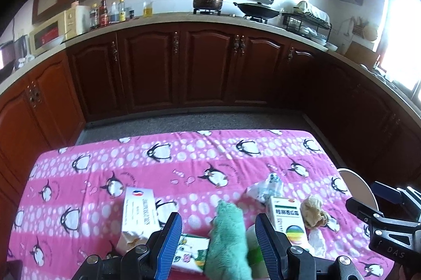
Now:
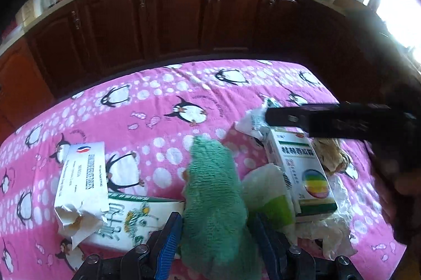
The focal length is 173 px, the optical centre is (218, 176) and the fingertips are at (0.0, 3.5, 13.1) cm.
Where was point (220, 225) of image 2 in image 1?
[230, 253]
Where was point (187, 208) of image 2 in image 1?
[211, 243]
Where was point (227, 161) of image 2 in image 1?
[239, 217]
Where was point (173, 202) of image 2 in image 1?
[202, 238]
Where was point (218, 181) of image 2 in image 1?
[231, 229]
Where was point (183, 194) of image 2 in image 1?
[209, 234]
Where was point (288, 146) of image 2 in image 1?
[281, 208]
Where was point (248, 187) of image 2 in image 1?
[250, 234]
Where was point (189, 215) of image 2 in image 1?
[212, 247]
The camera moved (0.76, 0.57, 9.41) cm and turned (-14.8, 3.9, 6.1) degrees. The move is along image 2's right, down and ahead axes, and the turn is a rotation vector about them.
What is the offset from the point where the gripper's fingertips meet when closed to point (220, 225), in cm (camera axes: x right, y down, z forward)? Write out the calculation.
Same point in image 1: (230, 253)
Lens distortion: too large to triangulate
Depth by eye ≈ 10.8 cm
Right of the camera = (x - centre x) · depth / focal length = (220 - 218) · 10.8 / 173 = 0.1 cm
Down from the camera = (y - centre y) · depth / focal length = (225 - 176) · 10.8 / 173 = 3.1 cm
Offset = (right, down, depth) - fingertips = (0.1, 3.1, 10.8) - (0.0, 3.5, 13.1) = (0.1, -0.4, -2.3) cm
If I closed now, would that point be between the fingertips? yes
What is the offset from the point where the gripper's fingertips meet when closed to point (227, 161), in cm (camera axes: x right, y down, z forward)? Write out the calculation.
Same point in image 1: (239, 217)
Lens distortion: small
Corrected for the turn = (239, 217) rotated by (14.8, -3.9, -6.1) degrees = (228, 170)
Shift in y = 170 - 161 = 9 px, too small to triangulate
Depth by eye ≈ 14.3 cm
Right of the camera = (x - centre x) · depth / focal length = (227 - 218) · 14.3 / 173 = 0.7 cm
Down from the camera = (y - centre y) · depth / focal length = (161 - 176) · 14.3 / 173 = -1.2 cm
Offset = (right, down, depth) - fingertips = (0.7, -1.2, 14.3) - (0.0, 3.5, 13.1) = (0.7, -4.7, 1.2) cm
If I closed now, would that point be between the fingertips? no
